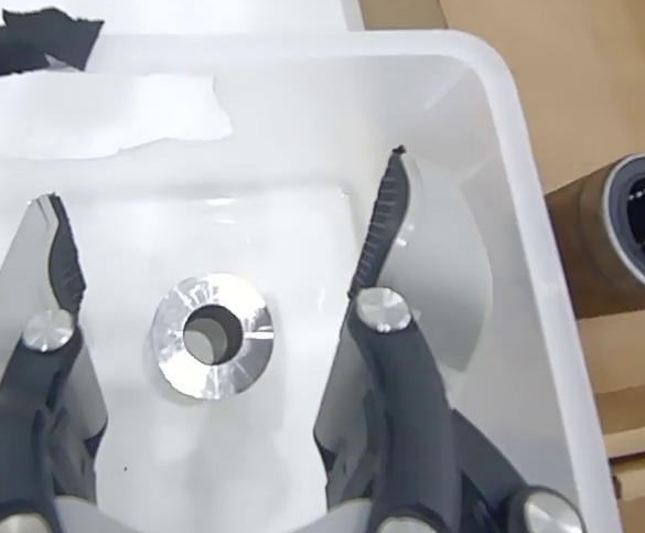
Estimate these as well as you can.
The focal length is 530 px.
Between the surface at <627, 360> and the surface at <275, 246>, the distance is 16 cm.
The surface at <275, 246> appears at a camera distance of 22 cm.
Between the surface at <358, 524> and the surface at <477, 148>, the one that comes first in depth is the surface at <358, 524>.
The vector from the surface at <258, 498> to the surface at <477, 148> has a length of 15 cm.
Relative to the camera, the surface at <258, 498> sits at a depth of 21 cm.
